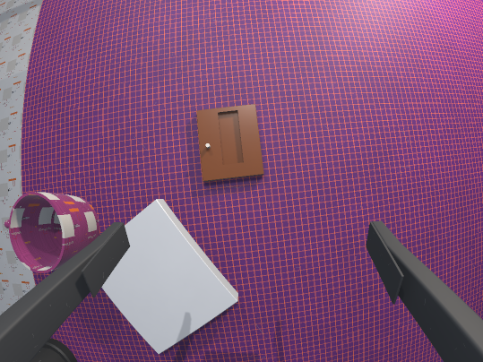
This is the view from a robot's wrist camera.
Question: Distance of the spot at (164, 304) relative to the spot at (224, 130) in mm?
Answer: 243

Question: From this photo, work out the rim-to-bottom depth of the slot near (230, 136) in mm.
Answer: 6

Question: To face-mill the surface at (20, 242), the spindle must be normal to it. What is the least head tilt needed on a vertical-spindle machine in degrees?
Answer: 89

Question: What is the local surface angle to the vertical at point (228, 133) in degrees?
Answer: 90

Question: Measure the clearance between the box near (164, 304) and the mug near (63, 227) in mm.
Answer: 7

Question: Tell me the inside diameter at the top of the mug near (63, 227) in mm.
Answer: 91

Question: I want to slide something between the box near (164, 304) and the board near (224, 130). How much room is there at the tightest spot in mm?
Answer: 59

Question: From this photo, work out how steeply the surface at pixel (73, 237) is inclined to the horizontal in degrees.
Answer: 89

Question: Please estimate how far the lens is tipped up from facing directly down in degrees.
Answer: 3

